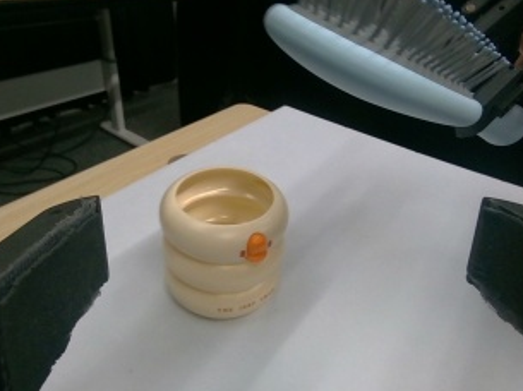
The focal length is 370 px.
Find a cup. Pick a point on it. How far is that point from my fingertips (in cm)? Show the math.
Where the fingertips would meet: pixel (287, 206), depth ≈ 11.2 cm
Cup: pixel (223, 240), depth ≈ 25.9 cm
Forward = object depth − fingertip depth = 25.9 − 11.2 = 14.7 cm
Right of the fingertips ≈ -3.0 cm
Down from the fingertips ≈ 3.3 cm
Straight-line distance = √(forward² + right² + down²) = √(14.7² + (-3.0)² + 3.3²) = 15.4 cm
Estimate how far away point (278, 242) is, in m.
0.297
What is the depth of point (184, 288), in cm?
29.8
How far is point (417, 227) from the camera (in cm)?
43.2
